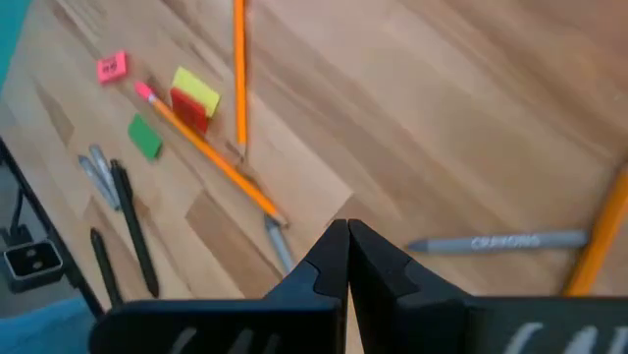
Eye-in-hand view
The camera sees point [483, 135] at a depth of 17 cm.
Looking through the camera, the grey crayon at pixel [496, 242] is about 17 cm away.
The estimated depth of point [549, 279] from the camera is 17 cm.
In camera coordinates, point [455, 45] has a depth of 17 cm.
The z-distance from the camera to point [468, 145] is 18 cm.
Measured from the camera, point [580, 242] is 16 cm away.
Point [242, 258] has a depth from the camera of 25 cm.
